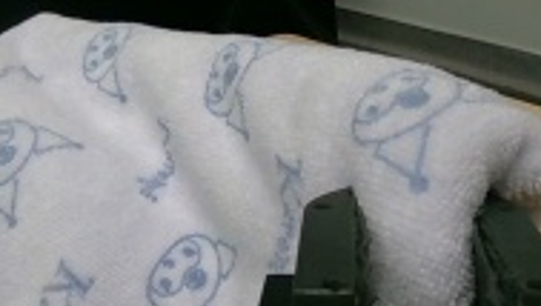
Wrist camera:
Q: how about the spot at (27, 72), is it farther than 10cm from the camera
(Y/N)
A: Y
Q: What's the range from the camera to the spot at (513, 75)? Answer in centimetres. Number only.
A: 144.0
Q: please estimate depth for the cloth @ (422, 275)
Answer in centimetres. Number only.
A: 8.7
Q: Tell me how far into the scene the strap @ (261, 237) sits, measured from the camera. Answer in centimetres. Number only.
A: strap not found
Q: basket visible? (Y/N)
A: N
